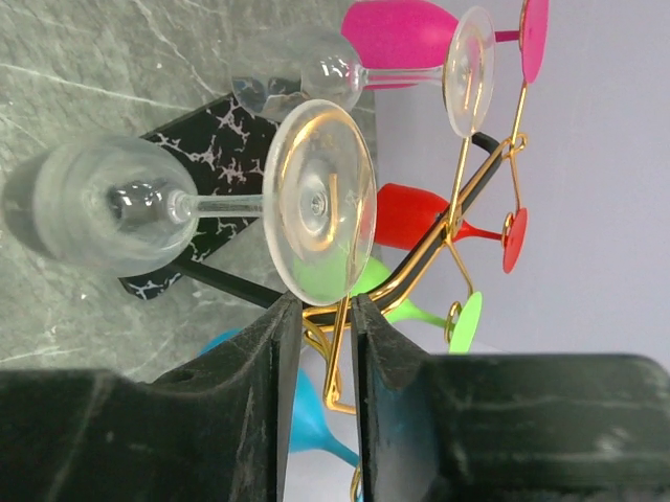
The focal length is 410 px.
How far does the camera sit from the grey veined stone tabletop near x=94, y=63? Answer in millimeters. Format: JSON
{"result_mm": 336}
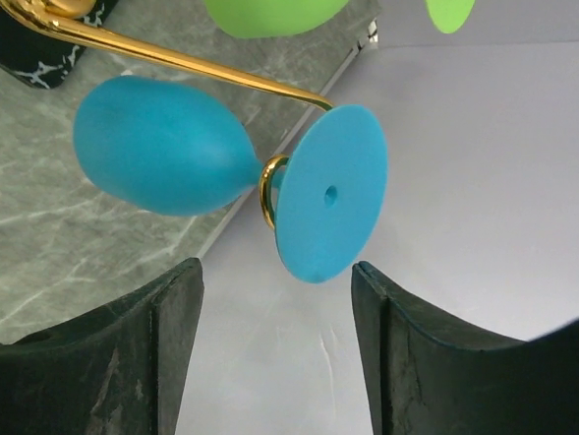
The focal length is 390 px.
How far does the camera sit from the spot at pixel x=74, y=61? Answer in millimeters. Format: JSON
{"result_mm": 317}
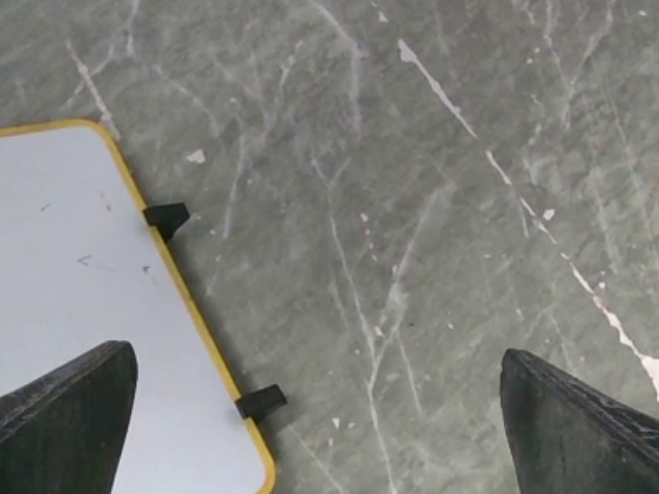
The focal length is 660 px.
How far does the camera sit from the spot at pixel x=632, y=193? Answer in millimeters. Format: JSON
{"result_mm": 462}
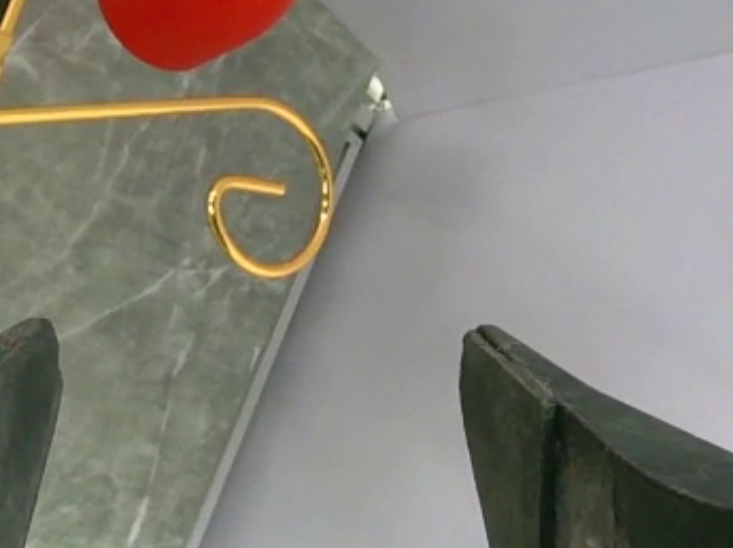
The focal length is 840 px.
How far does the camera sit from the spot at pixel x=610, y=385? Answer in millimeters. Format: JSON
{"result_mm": 474}
